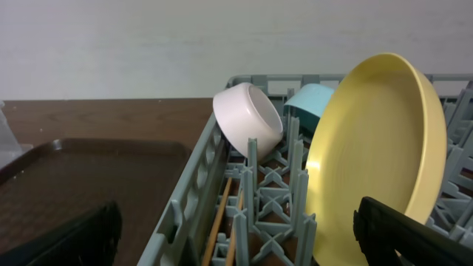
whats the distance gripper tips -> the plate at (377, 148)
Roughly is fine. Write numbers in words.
One hundred seventy-four millimetres
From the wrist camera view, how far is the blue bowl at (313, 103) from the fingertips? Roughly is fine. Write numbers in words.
Two hundred fifty-three millimetres
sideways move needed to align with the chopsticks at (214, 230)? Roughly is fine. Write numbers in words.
Left twenty-two millimetres
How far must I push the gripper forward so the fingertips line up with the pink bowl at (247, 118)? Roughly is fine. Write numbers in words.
Two hundred fourteen millimetres
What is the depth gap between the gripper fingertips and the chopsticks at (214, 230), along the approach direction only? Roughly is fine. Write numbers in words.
One hundred twenty-one millimetres
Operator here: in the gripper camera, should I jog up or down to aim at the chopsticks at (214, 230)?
Down
